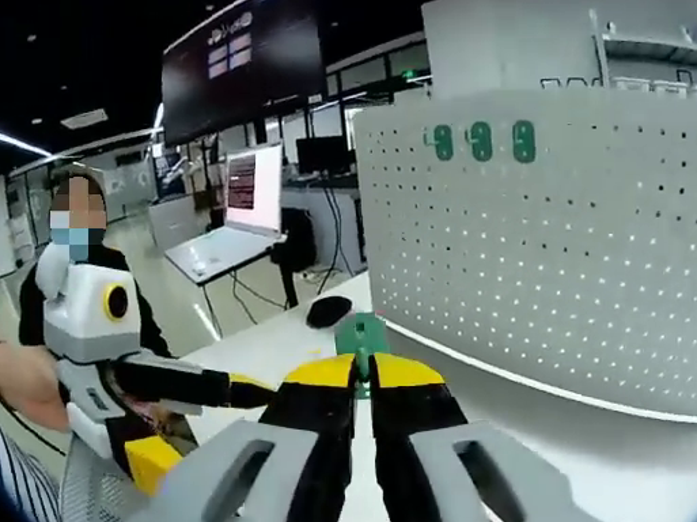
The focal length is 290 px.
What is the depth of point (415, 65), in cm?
341.5
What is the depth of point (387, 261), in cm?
46.5
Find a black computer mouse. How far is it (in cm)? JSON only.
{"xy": [329, 310], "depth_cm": 55.7}
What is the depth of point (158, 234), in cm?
324.2
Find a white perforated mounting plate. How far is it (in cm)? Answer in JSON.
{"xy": [601, 269], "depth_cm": 21.7}
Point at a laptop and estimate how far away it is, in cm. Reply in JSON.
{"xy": [250, 231], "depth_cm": 79.4}
